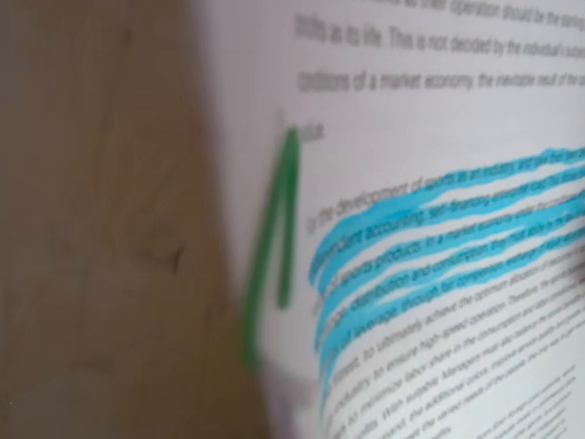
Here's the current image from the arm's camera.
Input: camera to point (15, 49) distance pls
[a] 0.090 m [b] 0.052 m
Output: b
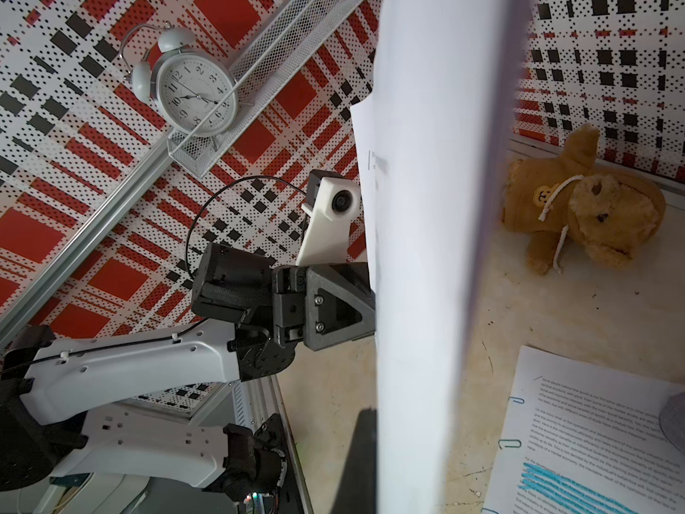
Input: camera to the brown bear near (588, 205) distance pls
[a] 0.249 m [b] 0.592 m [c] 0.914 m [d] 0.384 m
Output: d
